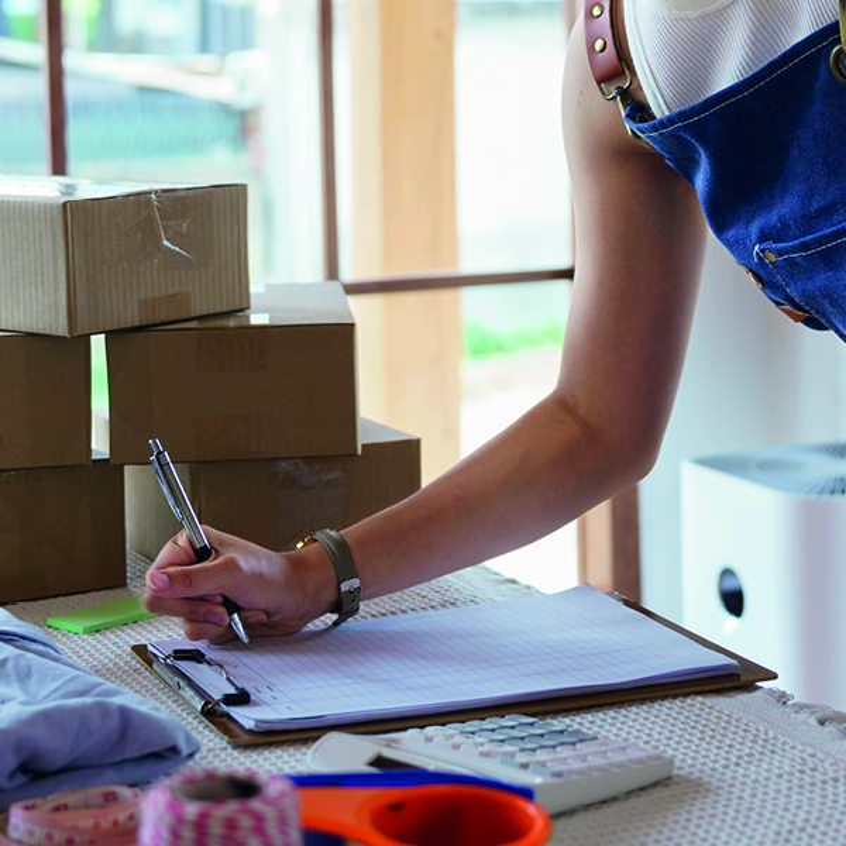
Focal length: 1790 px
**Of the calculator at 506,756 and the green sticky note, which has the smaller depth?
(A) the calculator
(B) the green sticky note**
A

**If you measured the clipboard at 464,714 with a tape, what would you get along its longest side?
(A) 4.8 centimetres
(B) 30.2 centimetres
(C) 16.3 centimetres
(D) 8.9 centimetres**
B

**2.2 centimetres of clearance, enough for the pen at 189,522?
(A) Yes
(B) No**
A

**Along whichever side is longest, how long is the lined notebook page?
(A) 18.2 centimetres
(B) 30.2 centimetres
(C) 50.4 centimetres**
B

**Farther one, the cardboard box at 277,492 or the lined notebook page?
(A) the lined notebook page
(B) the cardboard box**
B

